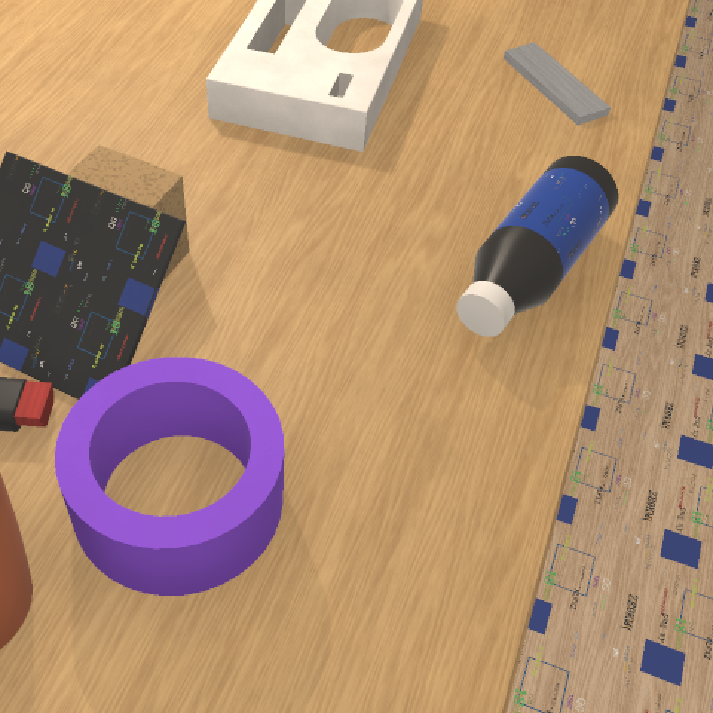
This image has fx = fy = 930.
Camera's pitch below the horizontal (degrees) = 51
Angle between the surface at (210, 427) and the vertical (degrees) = 0
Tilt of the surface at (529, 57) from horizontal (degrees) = 0
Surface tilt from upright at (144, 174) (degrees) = 90
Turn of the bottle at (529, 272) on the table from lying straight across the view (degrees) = 57
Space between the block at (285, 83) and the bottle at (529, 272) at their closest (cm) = 12.3
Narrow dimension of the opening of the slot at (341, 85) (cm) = 1.0
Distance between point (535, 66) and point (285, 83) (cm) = 20.5
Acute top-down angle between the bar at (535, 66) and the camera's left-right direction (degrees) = 61
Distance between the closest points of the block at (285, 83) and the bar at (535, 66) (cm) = 7.4
